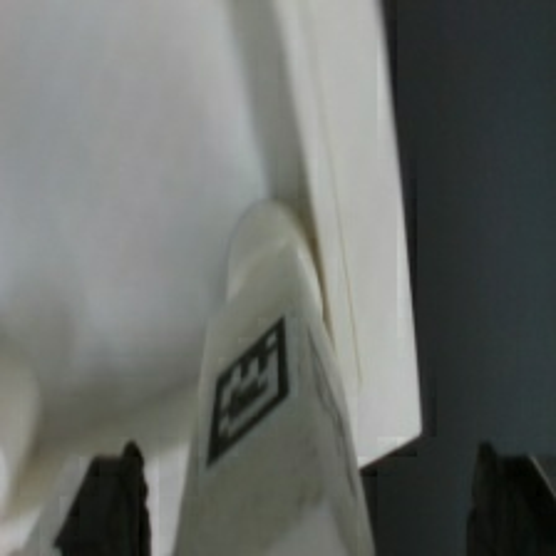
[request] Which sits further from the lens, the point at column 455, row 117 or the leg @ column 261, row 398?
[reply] point at column 455, row 117
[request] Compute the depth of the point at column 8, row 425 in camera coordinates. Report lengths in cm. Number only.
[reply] 14.6
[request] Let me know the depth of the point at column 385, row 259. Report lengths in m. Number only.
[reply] 0.133
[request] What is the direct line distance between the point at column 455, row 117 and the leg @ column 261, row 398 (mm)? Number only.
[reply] 111
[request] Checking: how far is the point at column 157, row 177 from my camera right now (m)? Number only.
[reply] 0.148
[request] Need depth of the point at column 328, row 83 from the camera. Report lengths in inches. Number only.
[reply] 4.6
